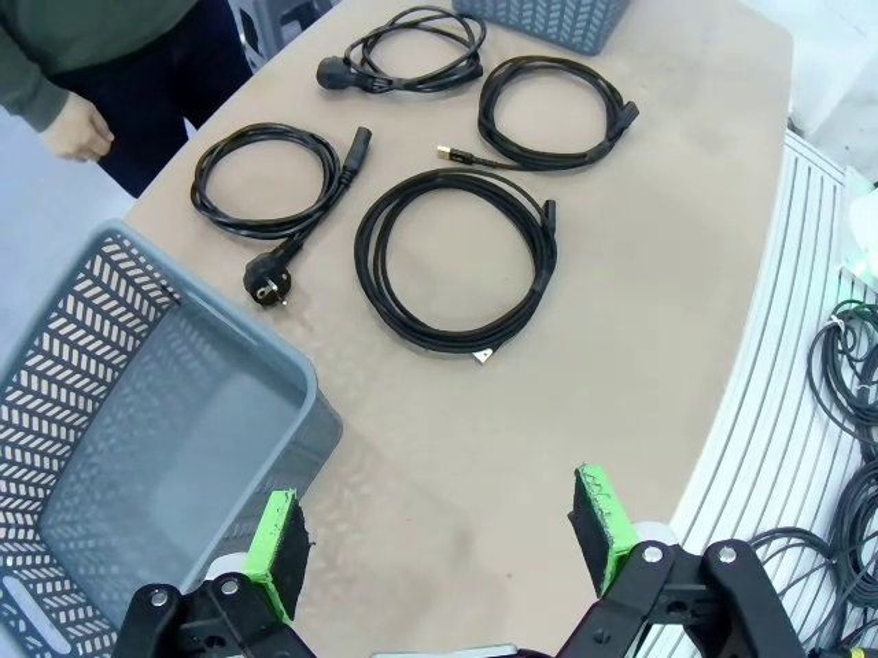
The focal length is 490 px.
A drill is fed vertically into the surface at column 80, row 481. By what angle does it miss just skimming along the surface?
About 89°.
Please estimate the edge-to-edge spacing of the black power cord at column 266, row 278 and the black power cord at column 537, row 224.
About 3cm.
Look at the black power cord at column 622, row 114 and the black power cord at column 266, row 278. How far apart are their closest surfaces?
About 6cm.
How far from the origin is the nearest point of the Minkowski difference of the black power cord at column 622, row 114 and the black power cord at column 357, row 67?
About 1cm.
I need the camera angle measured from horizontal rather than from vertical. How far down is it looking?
About 70°.
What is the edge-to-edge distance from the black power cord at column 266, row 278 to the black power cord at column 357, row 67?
About 5cm.
